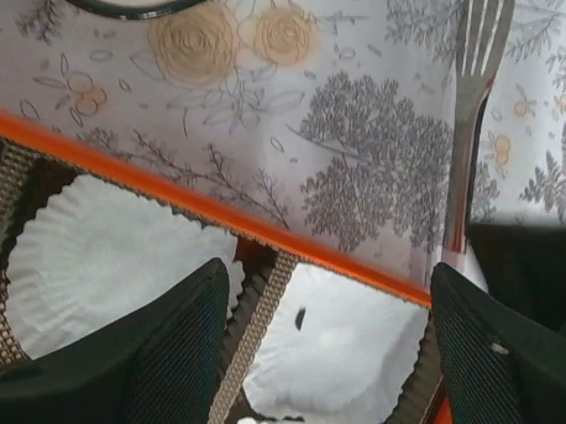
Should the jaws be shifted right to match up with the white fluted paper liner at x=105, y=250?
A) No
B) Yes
A) No
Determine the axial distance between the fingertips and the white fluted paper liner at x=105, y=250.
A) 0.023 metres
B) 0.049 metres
B) 0.049 metres
